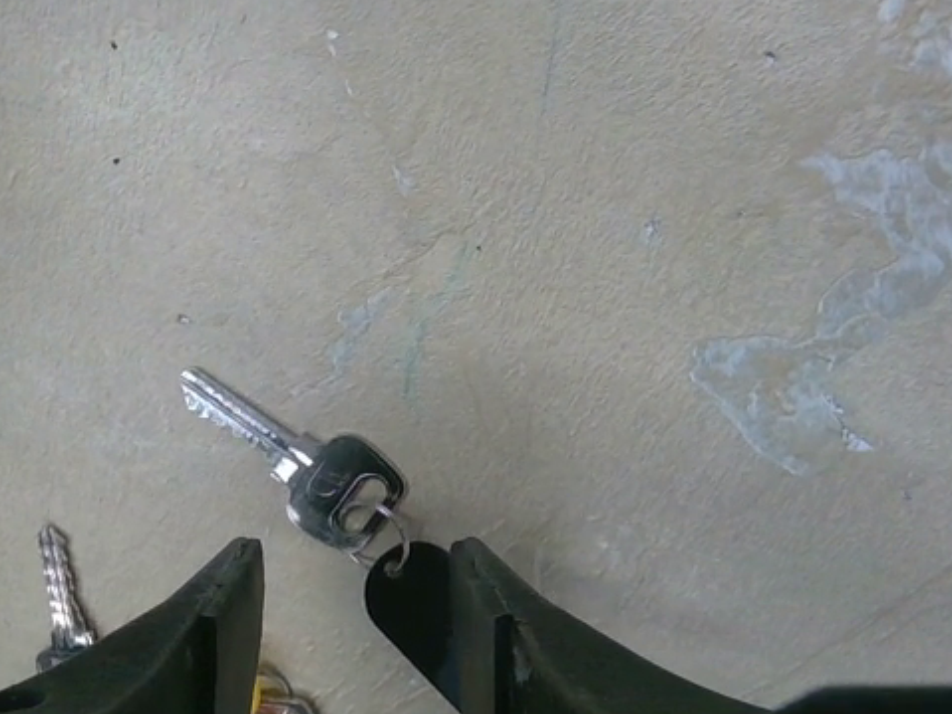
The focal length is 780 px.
How far the fingers are from the black-tagged key @ (408,605)?
Answer:
Roughly 2.6 cm.
